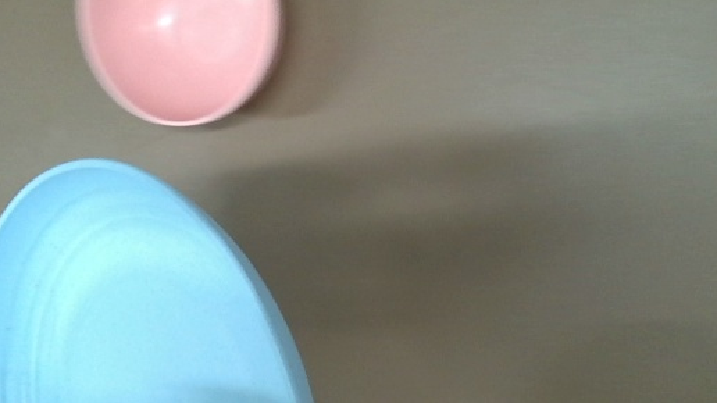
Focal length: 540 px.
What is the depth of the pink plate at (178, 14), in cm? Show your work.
True size ≈ 13.2 cm
Edges: (78, 28), (279, 28)
Size in pixels = 279 − 78 = 201 px
Distance from the camera = focal length × true size / size in pixels = 540 × 13.2 / 201 = 35.5 cm
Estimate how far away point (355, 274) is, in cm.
40.0
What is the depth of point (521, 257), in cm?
36.4
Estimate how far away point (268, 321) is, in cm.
15.7
